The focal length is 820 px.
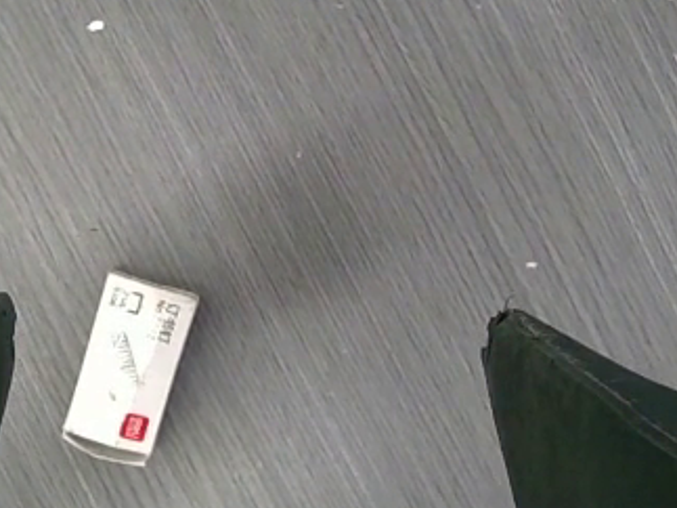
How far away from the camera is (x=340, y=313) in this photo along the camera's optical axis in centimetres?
29.0

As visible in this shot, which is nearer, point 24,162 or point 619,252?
point 24,162

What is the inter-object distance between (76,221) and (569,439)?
20.3 centimetres

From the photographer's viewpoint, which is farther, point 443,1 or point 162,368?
point 443,1

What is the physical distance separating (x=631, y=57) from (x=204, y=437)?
0.202 metres

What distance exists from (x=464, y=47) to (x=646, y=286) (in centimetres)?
10.8

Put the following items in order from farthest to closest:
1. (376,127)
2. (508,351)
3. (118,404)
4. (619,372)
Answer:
(376,127) > (118,404) > (508,351) > (619,372)

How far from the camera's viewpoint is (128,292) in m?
0.263

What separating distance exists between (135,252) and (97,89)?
57mm

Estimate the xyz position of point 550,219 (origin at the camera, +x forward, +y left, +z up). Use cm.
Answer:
(29.9, -7.4, 1.3)

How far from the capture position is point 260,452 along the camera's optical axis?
288 millimetres

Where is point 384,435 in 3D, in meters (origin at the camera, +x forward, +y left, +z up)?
(0.295, -0.016, -0.064)

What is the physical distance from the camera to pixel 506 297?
29.8 centimetres

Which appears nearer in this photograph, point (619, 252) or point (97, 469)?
point (97, 469)

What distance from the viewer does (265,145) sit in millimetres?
282

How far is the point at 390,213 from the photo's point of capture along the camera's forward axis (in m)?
0.290

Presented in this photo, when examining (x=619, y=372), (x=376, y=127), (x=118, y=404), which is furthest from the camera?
(x=376, y=127)

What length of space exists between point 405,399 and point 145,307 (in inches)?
3.84

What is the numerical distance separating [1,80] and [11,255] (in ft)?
0.194

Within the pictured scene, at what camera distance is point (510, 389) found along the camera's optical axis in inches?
5.47

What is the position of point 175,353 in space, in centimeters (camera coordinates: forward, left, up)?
(26.5, 5.4, -3.2)

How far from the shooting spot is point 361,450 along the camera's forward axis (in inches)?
11.57

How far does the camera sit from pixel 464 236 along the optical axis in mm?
295
